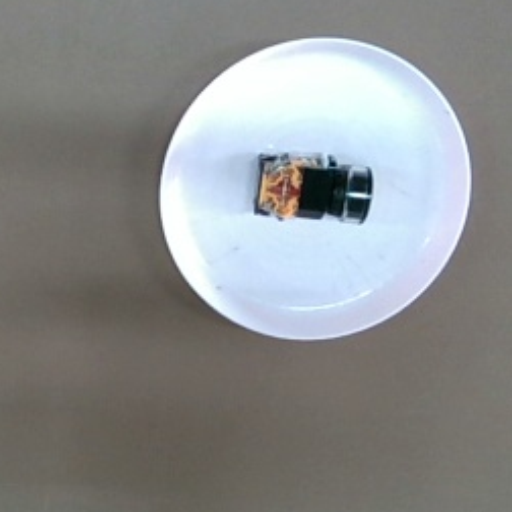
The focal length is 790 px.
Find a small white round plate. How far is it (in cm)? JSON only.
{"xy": [299, 277], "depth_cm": 50.5}
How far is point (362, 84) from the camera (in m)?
0.461
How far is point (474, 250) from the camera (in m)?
0.498
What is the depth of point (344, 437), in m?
0.544
